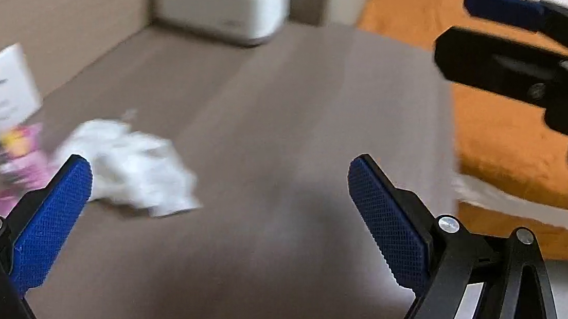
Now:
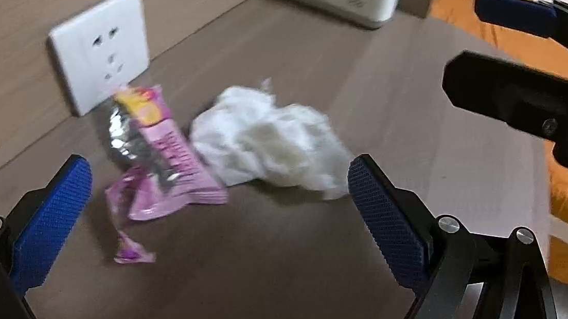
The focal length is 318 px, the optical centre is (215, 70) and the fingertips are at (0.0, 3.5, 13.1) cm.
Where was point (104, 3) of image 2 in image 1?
out of view
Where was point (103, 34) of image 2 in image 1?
out of view
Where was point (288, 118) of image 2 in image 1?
[118, 145]
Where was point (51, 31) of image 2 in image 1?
out of view
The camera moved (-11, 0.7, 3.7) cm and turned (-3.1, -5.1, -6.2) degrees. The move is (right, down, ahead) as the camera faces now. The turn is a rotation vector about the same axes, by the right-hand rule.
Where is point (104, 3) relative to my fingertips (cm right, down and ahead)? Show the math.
Same point in image 1: out of view, so can't triangulate
Estimated depth ≈ 23.6 cm
Right of the camera ≈ -8.8 cm
Down from the camera ≈ -5.3 cm
Offset = (right, down, depth) − fingertips = (-8.8, -5.3, 23.6) − (0.0, 3.5, 13.1) = (-8.8, -8.8, 10.5) cm
Would the fingertips close on that exact spot? no
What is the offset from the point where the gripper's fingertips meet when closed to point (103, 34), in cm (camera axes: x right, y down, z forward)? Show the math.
Same point in image 1: out of view, so can't triangulate
Estimated depth ≈ 24.1 cm
Right of the camera ≈ -8.9 cm
Down from the camera ≈ -2.9 cm
Offset = (right, down, depth) − fingertips = (-8.9, -2.9, 24.1) − (0.0, 3.5, 13.1) = (-8.9, -6.4, 11.0) cm
Would the fingertips close on that exact spot? no
